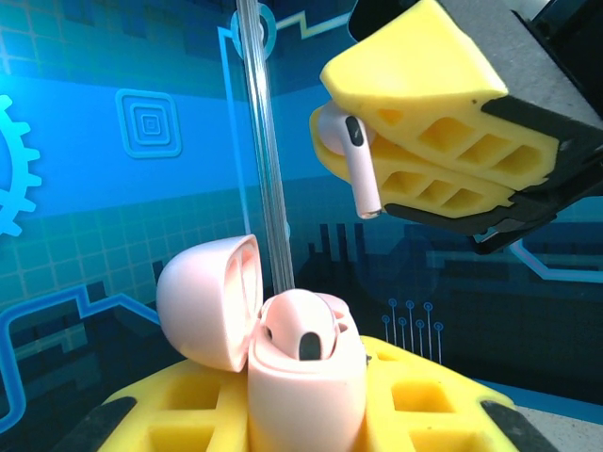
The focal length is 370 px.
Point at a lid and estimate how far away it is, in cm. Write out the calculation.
Position in the image: (210, 289)
Endpoints: (210, 242), (210, 366)
Size in pixels = 366 − 242 = 124 px
Actual size ≈ 2.3 cm
Distance from the camera = focal length × actual size / size in pixels = 370 × 2.3 / 124 = 6.9 cm
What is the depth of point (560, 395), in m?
0.620
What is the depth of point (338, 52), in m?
0.731
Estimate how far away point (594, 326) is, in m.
0.576
